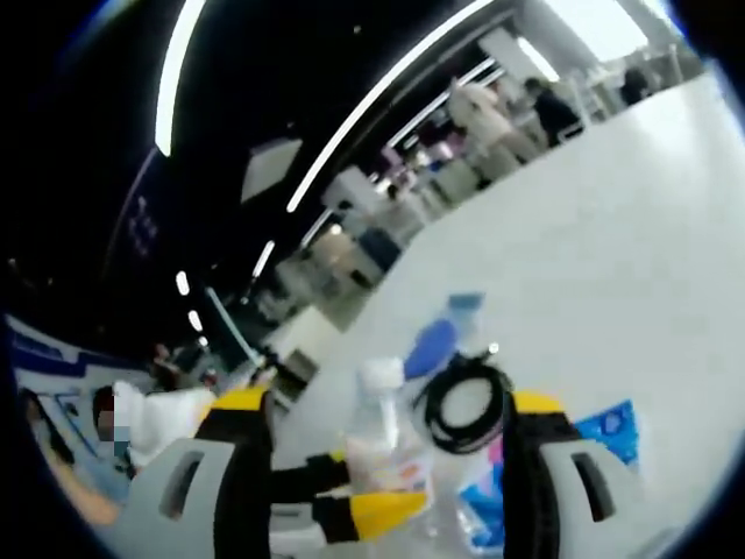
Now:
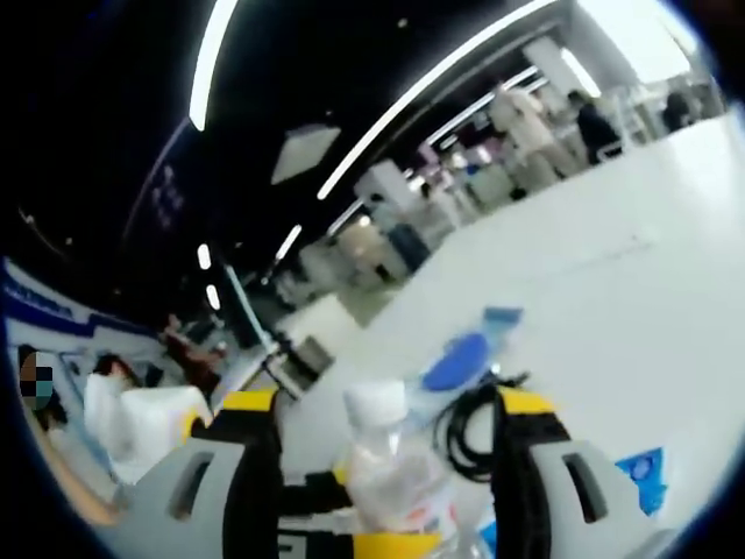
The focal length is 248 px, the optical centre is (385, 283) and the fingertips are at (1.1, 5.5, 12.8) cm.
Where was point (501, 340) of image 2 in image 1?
[466, 324]
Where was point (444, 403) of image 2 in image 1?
[419, 388]
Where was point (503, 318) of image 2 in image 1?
[467, 304]
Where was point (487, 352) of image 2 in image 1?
[454, 336]
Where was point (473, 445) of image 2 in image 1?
[448, 421]
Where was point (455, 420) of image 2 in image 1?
[432, 404]
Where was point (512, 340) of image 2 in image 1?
[476, 322]
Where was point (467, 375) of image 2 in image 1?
[438, 359]
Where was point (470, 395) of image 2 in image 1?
[443, 377]
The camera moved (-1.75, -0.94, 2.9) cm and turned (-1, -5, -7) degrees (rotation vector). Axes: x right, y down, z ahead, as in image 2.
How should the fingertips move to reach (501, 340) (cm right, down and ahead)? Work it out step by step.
Same point in image 1: (466, 324)
Lens distortion: too large to triangulate
Depth ≈ 29.8 cm
Right of the camera ≈ 15.4 cm
Down from the camera ≈ 7.6 cm
Offset = (right, down, depth) - fingertips = (15.4, 7.6, 29.8) - (1.1, 5.5, 12.8) = (14.3, 2.1, 17.0) cm
Would the fingertips close on that exact spot? no
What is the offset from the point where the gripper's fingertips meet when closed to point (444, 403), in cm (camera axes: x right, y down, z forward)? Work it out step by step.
Same point in image 1: (419, 388)
Lens distortion: too large to triangulate
Depth ≈ 27.5 cm
Right of the camera ≈ 7.3 cm
Down from the camera ≈ 14.8 cm
Offset = (right, down, depth) - fingertips = (7.3, 14.8, 27.5) - (1.1, 5.5, 12.8) = (6.2, 9.3, 14.7) cm
Would the fingertips close on that exact spot? no
